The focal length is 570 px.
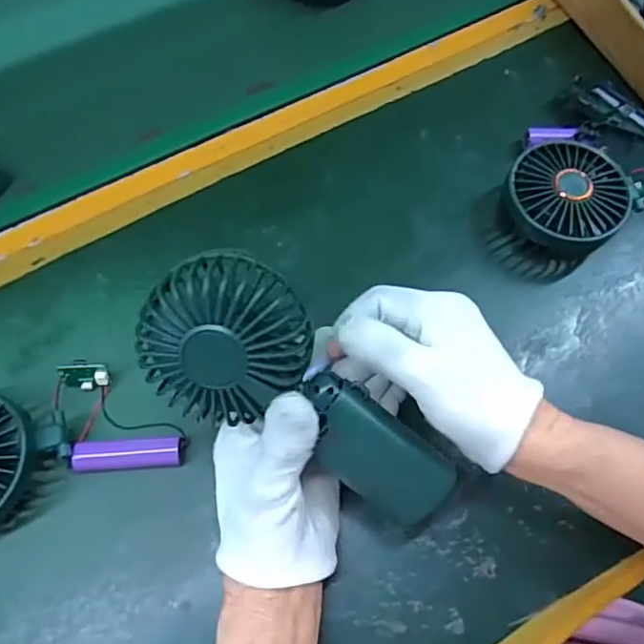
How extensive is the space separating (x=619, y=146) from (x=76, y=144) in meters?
0.493

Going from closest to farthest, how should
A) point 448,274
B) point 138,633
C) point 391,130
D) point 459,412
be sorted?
point 459,412, point 138,633, point 448,274, point 391,130

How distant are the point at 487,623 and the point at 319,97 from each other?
1.355 ft

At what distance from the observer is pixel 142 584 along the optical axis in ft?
1.129

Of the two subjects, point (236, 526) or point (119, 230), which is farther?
point (119, 230)

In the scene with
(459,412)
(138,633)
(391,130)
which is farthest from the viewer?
(391,130)

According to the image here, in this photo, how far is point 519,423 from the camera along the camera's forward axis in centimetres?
27.7

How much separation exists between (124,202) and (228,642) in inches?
12.40

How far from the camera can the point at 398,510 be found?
303 millimetres

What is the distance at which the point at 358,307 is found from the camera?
0.306 m

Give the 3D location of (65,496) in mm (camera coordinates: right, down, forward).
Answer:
(-161, 110, 360)

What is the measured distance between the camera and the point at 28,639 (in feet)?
1.093

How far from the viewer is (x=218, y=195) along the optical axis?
1.455 ft

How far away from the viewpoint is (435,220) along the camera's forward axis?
44.6 cm

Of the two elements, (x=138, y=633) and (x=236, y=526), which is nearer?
(x=236, y=526)

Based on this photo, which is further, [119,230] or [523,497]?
[119,230]

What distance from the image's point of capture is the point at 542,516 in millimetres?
362

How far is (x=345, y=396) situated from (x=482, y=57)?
14.76 inches

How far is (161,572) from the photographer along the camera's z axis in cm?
34.7

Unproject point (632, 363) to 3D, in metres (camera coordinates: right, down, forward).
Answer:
(0.220, 0.029, 0.399)

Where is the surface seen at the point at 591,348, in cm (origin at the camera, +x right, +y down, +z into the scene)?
(19.2, 1.9, 40.3)

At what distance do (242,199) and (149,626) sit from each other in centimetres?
29.7

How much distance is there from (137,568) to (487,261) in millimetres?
323
